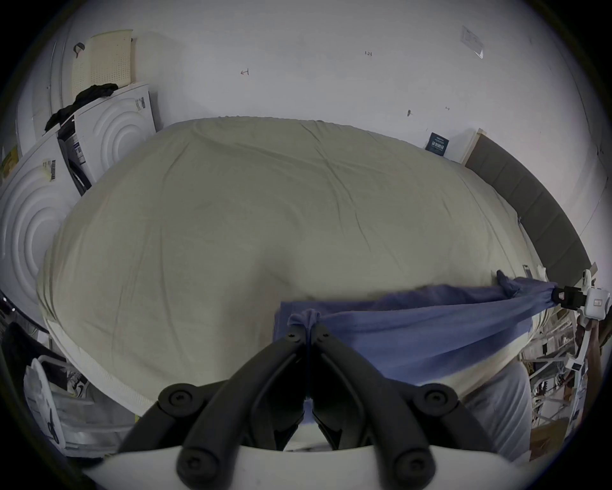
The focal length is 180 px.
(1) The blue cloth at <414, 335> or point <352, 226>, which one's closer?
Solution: the blue cloth at <414, 335>
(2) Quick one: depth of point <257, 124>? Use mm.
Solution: around 666 millimetres
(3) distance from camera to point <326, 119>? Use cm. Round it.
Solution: around 89 centimetres
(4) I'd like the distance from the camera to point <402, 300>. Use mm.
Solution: around 228 millimetres
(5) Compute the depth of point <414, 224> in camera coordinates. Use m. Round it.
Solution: around 0.35 metres
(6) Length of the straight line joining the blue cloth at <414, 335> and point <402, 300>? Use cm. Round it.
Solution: around 8 centimetres
